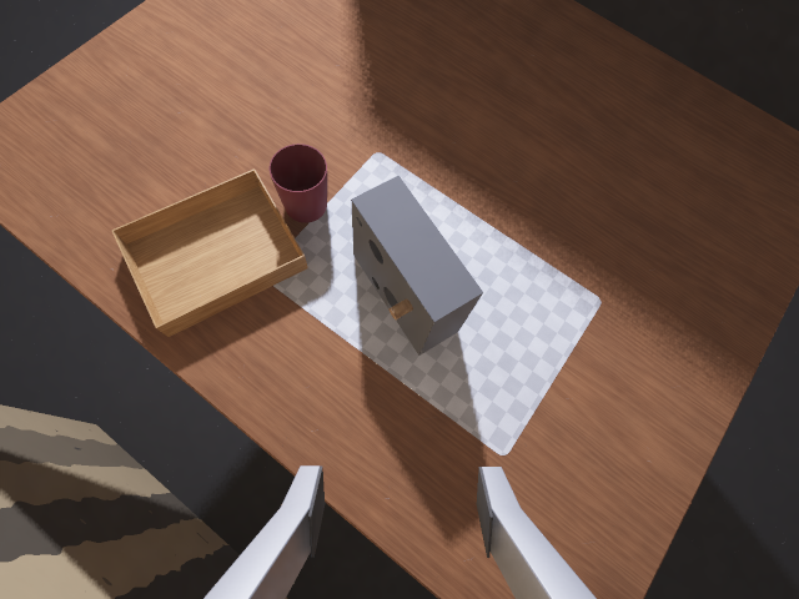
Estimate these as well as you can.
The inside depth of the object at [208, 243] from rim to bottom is 33 mm.
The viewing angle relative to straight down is 20°.
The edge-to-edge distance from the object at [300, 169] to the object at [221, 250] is 8 mm.
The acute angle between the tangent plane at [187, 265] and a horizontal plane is 0°.
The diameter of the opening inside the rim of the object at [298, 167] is 59 mm.
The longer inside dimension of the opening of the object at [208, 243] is 166 mm.
